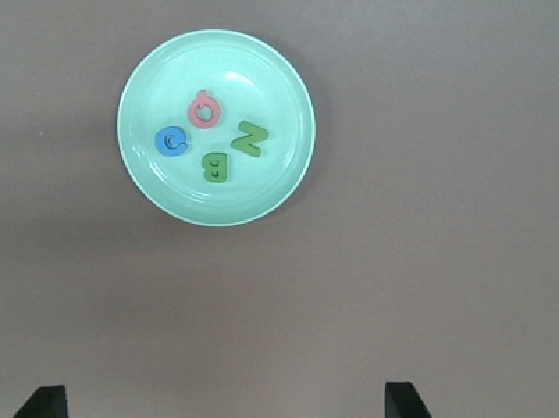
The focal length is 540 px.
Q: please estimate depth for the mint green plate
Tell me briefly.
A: Looks like 55.4cm.
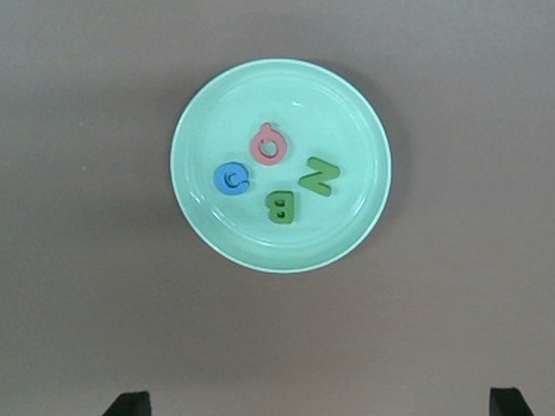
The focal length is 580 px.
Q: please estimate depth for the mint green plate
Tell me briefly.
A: Looks like 53.2cm.
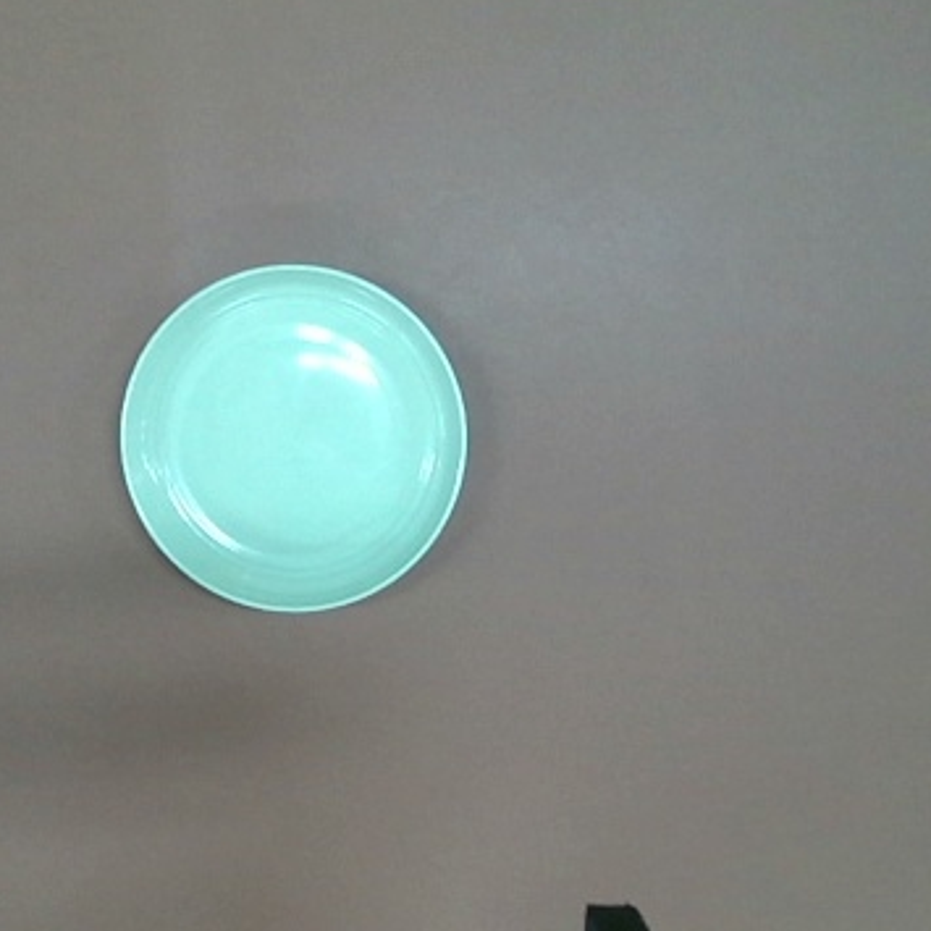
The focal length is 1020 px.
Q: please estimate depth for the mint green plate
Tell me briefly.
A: Looks like 60.3cm.
